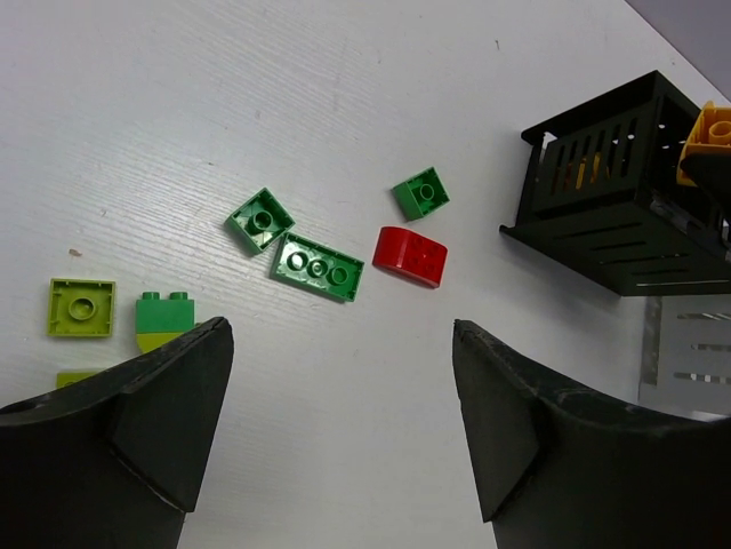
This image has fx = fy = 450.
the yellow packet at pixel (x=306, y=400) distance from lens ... Yellow packet not found.
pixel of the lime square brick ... (x=80, y=307)
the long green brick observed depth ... 33 cm.
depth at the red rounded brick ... 35 cm.
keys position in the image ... Can't see any keys.
